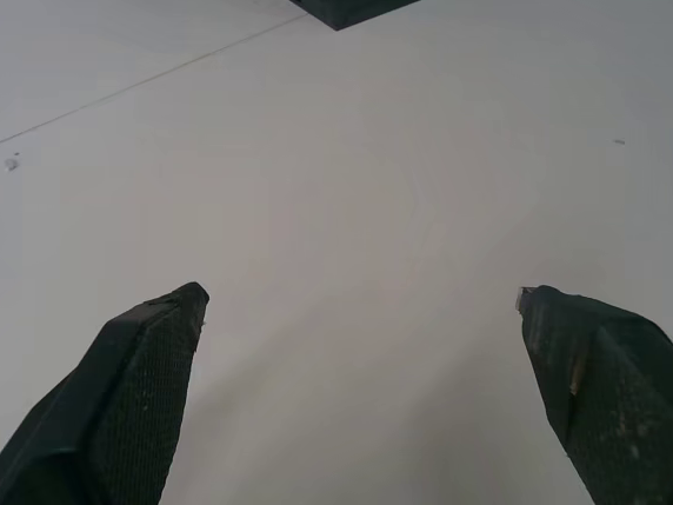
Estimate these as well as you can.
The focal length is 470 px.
**Distance from the surface at <652, 325> to the surface at <386, 432>? No need to be exact.**
about 66 mm

**is the camera less than 30 mm away from the surface at <152, 403>
(yes/no)**
no

**please estimate depth for the surface at <108, 329>
No need to be exact.**
about 72 mm

